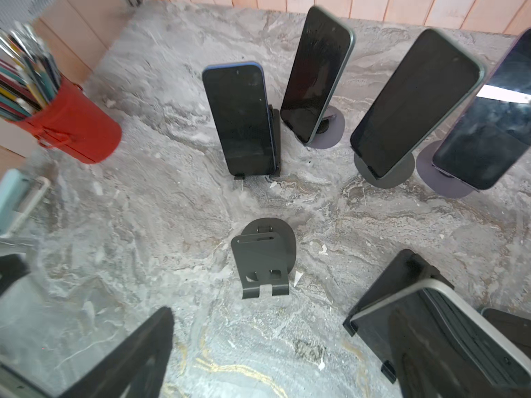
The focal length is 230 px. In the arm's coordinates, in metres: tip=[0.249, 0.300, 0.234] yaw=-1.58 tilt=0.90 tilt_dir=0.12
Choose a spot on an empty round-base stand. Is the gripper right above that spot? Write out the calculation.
Empty round-base stand: pixel (265, 259)
Going straight down, the gripper lands at: (305, 304)
Error right in the picture ≈ -0.040 m
Error up in the picture ≈ 0.046 m
Picture right, in the arm's axes = (cos(yaw), sin(yaw)) = (cos(-1.58), sin(-1.58)) = (-0.009, -1.000)
Picture up, in the arm's axes = (-sin(yaw), cos(yaw)) = (1.000, -0.009)
Move = error right · picture right + error up · picture up = -0.040 · (-0.009, -1.000) + 0.046 · (1.000, -0.009) = (0.046, 0.040) m
Goal = tip + move = (0.249, 0.300) + (0.046, 0.040) = (0.295, 0.340) m
Distance to move = √(0.046² + 0.040²) = 0.061 m
Lined up (within 0.02 m)? 0.061 ≥ 0.02, so no
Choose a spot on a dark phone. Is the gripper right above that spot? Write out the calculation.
Dark phone: pixel (427, 317)
Going straight down, the gripper lands at: (305, 304)
Error right in the picture ≈ 0.094 m
Error up in the picture ≈ -0.005 m
Picture right, in the arm's axes = (cos(yaw), sin(yaw)) = (cos(-1.58), sin(-1.58)) = (-0.009, -1.000)
Picture up, in the arm's axes = (-sin(yaw), cos(yaw)) = (1.000, -0.009)
Move = error right · picture right + error up · picture up = 0.094 · (-0.009, -1.000) + (-0.005) · (1.000, -0.009) = (-0.006, -0.094) m
Goal = tip + move = (0.249, 0.300) + (-0.006, -0.094) = (0.243, 0.206) m
Distance to move = √((-0.006)² + (-0.094)²) = 0.094 m
Lined up (within 0.02 m)? 0.094 ≥ 0.02, so no
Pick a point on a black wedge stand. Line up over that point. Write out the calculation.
Black wedge stand: pixel (392, 281)
Going straight down, the gripper lands at: (305, 304)
Error right in the picture ≈ 0.110 m
Error up in the picture ≈ 0.024 m
Picture right, in the arm's axes = (cos(yaw), sin(yaw)) = (cos(-1.58), sin(-1.58)) = (-0.009, -1.000)
Picture up, in the arm's axes = (-sin(yaw), cos(yaw)) = (1.000, -0.009)
Move = error right · picture right + error up · picture up = 0.110 · (-0.009, -1.000) + 0.024 · (1.000, -0.009) = (0.023, -0.110) m
Goal = tip + move = (0.249, 0.300) + (0.023, -0.110) = (0.272, 0.190) m
Distance to move = √(0.023² + (-0.110)²) = 0.112 m
Lined up before the move (within 0.02 m)? 0.112 ≥ 0.02, so no
